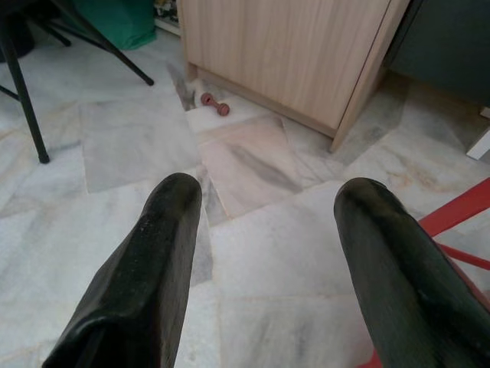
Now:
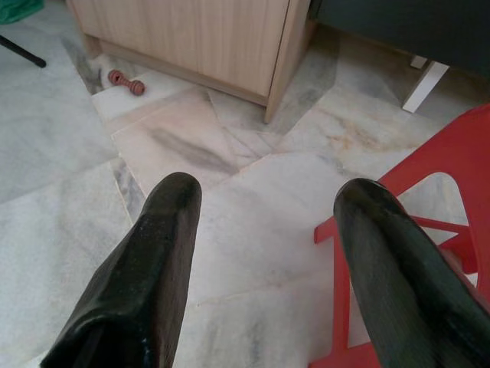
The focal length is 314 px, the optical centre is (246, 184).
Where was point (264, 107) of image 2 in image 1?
[331, 138]
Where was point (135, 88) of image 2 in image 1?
[221, 109]
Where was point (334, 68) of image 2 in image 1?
[400, 110]
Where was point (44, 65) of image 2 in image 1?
[152, 84]
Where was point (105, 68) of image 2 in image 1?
[198, 90]
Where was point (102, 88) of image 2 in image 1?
[194, 106]
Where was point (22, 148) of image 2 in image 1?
[129, 147]
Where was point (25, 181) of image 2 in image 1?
[128, 174]
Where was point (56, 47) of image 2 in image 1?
[162, 70]
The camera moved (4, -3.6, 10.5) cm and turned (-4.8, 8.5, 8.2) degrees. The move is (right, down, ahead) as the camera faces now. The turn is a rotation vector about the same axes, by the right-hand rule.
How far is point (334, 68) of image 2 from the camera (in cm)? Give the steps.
Same point in image 1: (400, 110)
Lens distortion: small
Corrected for the turn = (400, 110) rotated by (4.8, -8.5, -8.2) degrees = (336, 69)
Disparity in x = 336 - 334 = 2 px, too small to triangulate
Depth ≈ 102.3 cm
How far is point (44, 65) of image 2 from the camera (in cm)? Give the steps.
Same point in image 1: (152, 84)
Lens distortion: small
Corrected for the turn = (152, 84) rotated by (4.8, -8.5, -8.2) degrees = (78, 66)
Disparity in x = 78 - 44 = 34 px
Pixels from centre = 78 - 246 = -168 px
Depth = (focal length * move right - pixels from centre * move ahead) / disparity = (314 * 4 - (-168) * 10.5) / 34 = (1256 - (-1764)) / 34 = 3020 / 34 = 88.8 cm
